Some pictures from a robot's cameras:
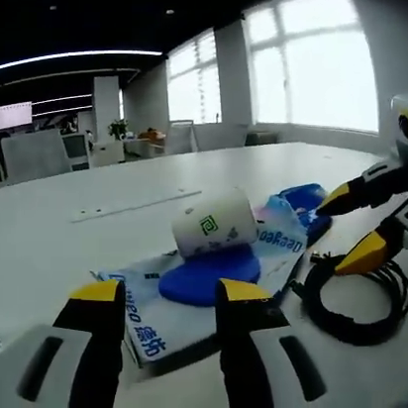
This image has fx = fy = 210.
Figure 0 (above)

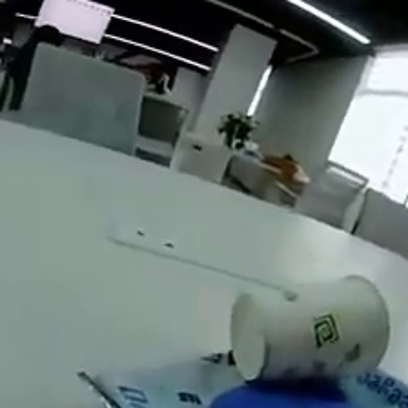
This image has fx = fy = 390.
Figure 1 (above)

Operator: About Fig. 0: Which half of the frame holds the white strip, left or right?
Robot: Left.
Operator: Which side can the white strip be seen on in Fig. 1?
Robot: Right.
